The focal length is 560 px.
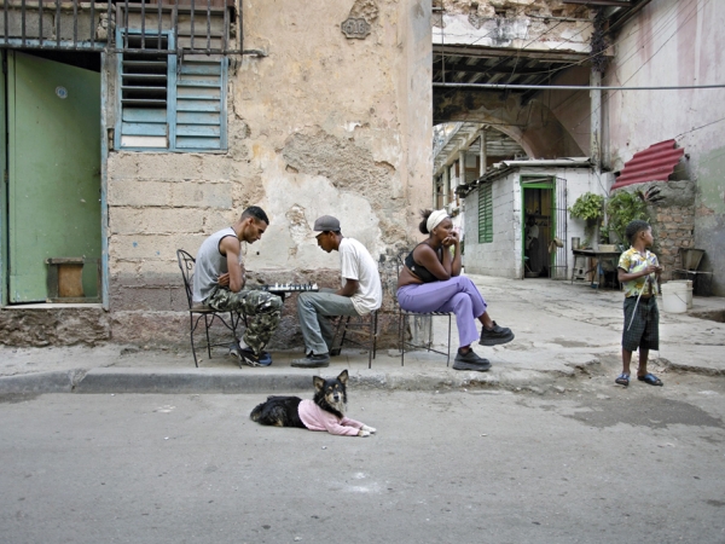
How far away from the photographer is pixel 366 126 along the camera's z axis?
19.2 ft

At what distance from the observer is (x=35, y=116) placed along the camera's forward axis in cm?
600

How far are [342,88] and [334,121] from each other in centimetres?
35

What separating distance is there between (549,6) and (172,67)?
1196 cm

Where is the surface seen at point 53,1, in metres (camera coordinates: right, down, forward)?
(-3.09, -2.70, 5.60)

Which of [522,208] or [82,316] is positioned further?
[522,208]

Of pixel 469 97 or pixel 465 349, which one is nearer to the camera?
pixel 465 349

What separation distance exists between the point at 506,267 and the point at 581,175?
134 inches

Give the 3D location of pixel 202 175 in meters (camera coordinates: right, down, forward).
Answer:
(-1.62, -0.97, 5.66)

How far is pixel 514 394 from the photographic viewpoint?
15.3 feet

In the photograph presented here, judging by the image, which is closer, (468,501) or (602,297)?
(468,501)

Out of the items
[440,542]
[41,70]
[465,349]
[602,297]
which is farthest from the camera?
[602,297]

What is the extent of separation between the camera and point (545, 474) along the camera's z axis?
287cm

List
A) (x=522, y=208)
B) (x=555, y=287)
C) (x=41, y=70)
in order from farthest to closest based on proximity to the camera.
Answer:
(x=522, y=208) → (x=555, y=287) → (x=41, y=70)

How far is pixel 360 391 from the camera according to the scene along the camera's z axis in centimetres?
470

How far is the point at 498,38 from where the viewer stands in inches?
561

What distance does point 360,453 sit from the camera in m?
3.15

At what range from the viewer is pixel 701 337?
6924 mm

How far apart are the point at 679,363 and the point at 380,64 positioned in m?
4.21

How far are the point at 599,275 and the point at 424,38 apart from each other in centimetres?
875

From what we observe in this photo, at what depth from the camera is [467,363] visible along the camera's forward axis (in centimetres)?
506

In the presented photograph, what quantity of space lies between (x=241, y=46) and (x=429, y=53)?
6.40 ft

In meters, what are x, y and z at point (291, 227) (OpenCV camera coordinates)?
(-0.73, -0.45, 5.78)
